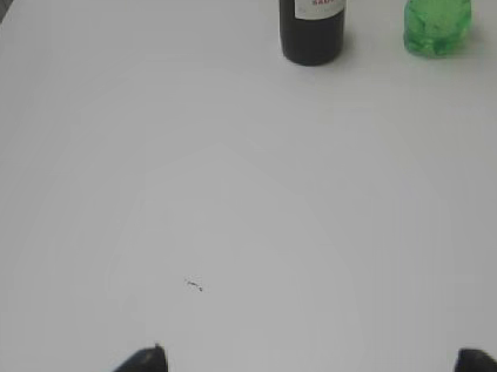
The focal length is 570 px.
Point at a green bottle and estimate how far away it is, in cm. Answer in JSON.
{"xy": [438, 8], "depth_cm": 49.0}
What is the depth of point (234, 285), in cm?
37.3
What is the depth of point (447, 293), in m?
0.364
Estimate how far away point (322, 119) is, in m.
0.473
